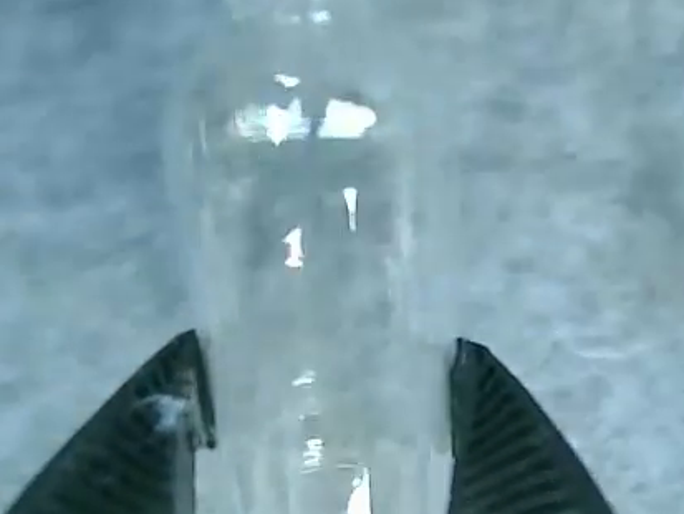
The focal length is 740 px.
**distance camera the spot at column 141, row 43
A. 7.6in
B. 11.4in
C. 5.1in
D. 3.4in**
C

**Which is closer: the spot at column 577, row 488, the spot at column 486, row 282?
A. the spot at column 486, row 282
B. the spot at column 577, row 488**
B

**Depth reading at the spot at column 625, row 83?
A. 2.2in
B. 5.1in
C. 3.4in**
B

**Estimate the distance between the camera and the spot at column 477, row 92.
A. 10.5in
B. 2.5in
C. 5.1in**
C

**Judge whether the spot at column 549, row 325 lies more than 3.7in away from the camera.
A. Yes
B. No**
A

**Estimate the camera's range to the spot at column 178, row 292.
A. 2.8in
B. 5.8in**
B

